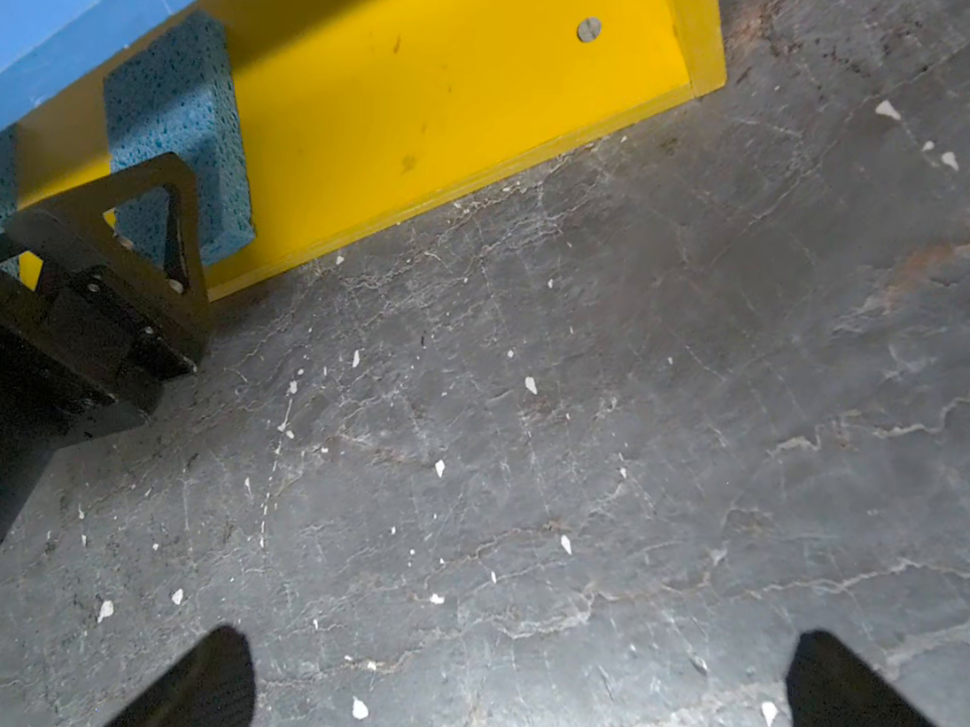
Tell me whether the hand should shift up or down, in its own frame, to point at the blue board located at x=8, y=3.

up

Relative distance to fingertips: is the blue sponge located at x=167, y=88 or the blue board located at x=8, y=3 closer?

the blue board

